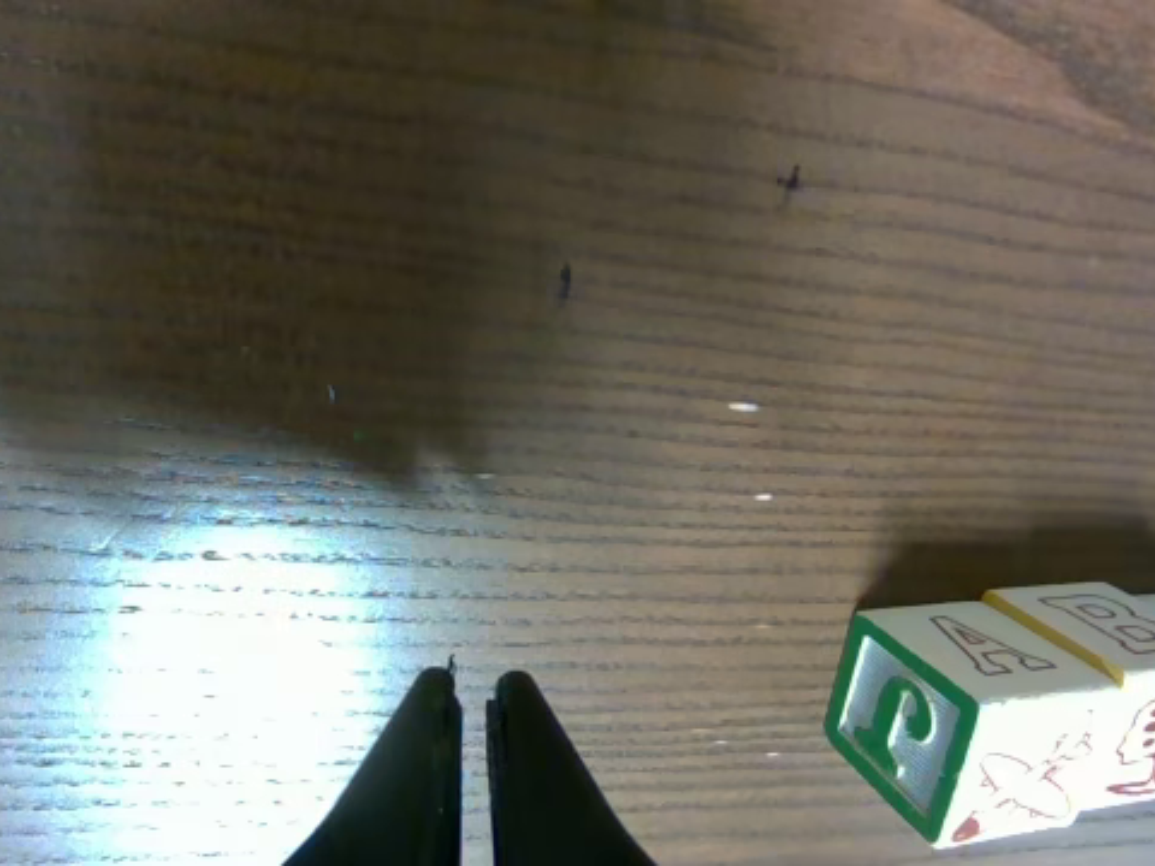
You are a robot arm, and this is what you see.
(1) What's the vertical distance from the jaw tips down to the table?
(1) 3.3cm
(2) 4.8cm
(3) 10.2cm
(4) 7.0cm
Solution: (1)
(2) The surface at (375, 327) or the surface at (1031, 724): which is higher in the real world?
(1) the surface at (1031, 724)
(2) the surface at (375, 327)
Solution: (1)
